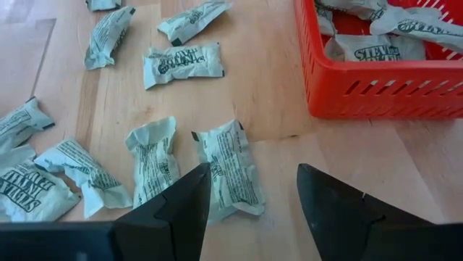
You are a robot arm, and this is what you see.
(1) Please report the left/right offset of the red basket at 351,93 from the gripper. Answer in centimetres. No need to be exact.
Solution: right by 4
(2) by how far is the pale green packet at 110,30 above or below the gripper axis in the wrist cam image
Answer in centimetres. No need to be exact.
Solution: up by 7
(3) How deep is the pale green packet at 110,30 relative to the fingertips, in the gripper's pointing direction, in centimetres? No need to be exact.
Solution: 8
(4) Say whether I should move up or down, in my camera's view, to point at the red basket.
Solution: up
